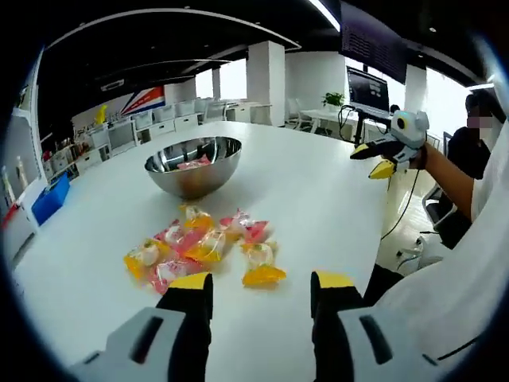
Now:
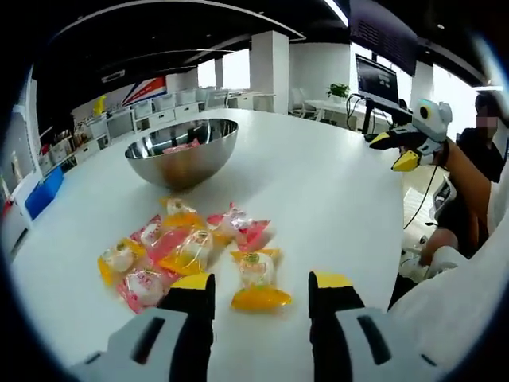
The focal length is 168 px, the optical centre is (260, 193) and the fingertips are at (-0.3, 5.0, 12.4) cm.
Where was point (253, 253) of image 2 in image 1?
[257, 244]
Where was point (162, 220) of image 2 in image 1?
[181, 222]
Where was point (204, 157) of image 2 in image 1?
[215, 173]
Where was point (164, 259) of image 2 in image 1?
[188, 251]
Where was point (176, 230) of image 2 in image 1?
[195, 229]
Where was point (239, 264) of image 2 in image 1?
[247, 253]
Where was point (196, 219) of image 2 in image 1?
[211, 221]
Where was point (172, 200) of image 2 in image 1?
[190, 207]
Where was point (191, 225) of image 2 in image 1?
[207, 226]
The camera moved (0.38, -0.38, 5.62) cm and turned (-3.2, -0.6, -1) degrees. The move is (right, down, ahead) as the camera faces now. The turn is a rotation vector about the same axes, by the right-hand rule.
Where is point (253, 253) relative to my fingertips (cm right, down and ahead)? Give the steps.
In image 1: (257, 244)
Lens distortion: small
Corrected for the turn = (257, 244) rotated by (3.2, 0.6, 1) degrees = (258, 234)
Disparity in y = 234 - 253 = -19 px
Pixels from centre = 234 - 193 = 41 px
Depth = (focal length * move down - pixels from centre * move ahead) / disparity = (168 * (-0.38) - 41 * 5.62) / (-19) = (-63.84 - 230.42) / (-19) = -294.26 / (-19) = 15.5 cm
Right of the camera ≈ -0.7 cm
Down from the camera ≈ 5.8 cm
From the fingertips = (right, down, depth) - fingertips = (-0.7, 5.8, 15.5) - (-0.3, 5.0, 12.4) = (-0.4, 0.8, 3.1) cm
Between the fingers? no
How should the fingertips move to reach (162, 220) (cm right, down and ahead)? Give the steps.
In image 1: (181, 222)
Lens distortion: too large to triangulate
Depth by eye ≈ 17.2 cm
Right of the camera ≈ -11.6 cm
Down from the camera ≈ 3.1 cm
From the fingertips = (right, down, depth) - fingertips = (-11.6, 3.1, 17.2) - (-0.3, 5.0, 12.4) = (-11.3, -1.9, 4.8) cm
Between the fingers? no
